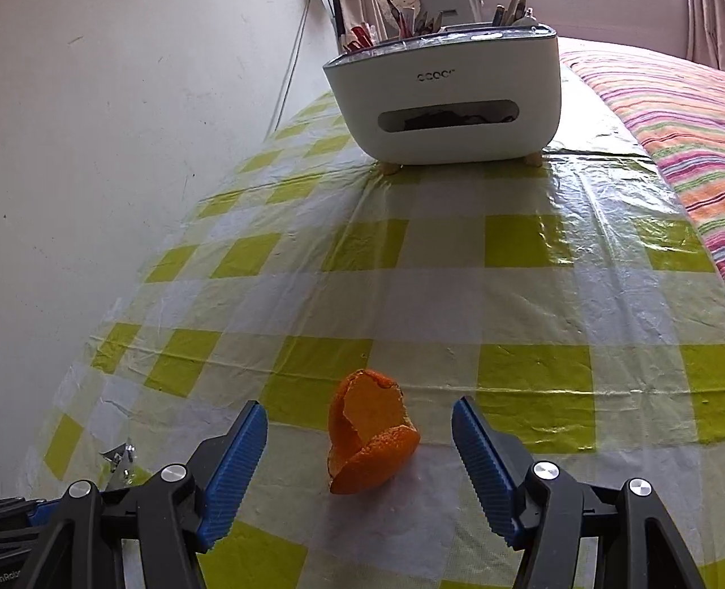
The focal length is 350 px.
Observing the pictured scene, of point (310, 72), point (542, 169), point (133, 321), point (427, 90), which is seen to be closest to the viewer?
point (427, 90)

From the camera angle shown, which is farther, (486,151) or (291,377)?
(486,151)

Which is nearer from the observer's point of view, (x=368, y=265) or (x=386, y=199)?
(x=368, y=265)

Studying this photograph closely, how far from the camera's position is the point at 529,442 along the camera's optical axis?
0.407ft

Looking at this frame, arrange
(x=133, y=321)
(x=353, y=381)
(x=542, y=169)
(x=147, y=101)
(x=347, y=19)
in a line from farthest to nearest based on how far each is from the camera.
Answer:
(x=347, y=19) > (x=147, y=101) > (x=133, y=321) > (x=542, y=169) > (x=353, y=381)

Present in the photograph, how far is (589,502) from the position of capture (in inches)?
2.41

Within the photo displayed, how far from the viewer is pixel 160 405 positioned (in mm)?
200

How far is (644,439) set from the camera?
10.3 centimetres

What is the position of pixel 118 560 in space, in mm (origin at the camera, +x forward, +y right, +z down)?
(51, -62, 65)

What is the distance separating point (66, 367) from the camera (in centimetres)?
41.4

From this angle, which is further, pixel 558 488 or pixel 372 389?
pixel 372 389

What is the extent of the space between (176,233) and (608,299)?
45.2 centimetres

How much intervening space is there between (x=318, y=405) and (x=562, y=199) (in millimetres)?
223

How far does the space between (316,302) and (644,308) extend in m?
0.20

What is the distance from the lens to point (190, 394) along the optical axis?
20.0cm

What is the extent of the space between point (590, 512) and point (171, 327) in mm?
294

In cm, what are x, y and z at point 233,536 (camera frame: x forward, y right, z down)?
(12.7, -6.1, 11.4)

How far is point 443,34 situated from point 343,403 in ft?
1.08

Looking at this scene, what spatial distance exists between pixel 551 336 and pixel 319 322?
13.3 centimetres

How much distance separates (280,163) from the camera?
1.456 ft

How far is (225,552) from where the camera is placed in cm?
12.1

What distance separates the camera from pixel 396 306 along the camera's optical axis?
0.20 meters

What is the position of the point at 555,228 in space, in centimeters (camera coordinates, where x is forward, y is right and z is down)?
(20.7, 13.0, -4.6)
